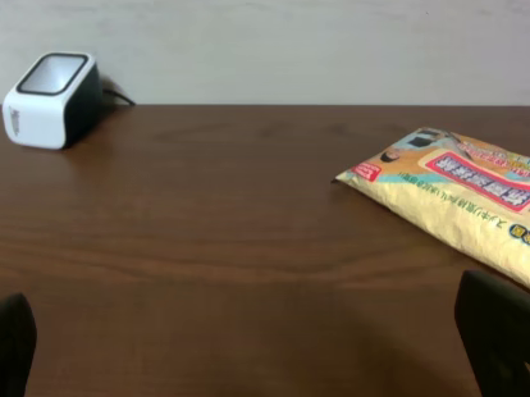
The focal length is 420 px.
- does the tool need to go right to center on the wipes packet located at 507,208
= yes
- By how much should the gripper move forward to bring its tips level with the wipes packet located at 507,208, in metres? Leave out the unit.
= 0.212
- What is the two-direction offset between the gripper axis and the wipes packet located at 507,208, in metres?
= right: 0.216, then down: 0.093
